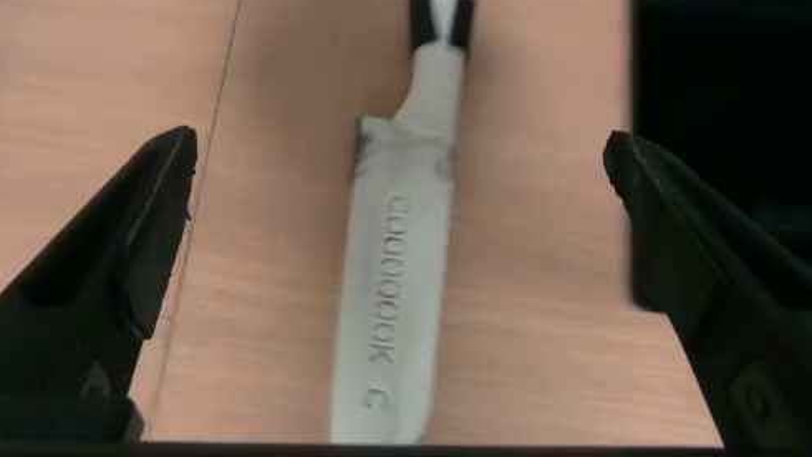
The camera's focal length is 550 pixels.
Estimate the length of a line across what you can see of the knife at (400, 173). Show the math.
Actual size ≈ 4.6 cm
Endpoints: (355, 169), (452, 179)
Apparent size = √((452 − 355)² + (179 − 169)²) = 98 px
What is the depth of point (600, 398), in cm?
23.3
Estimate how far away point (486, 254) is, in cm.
25.1
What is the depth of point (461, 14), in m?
0.267
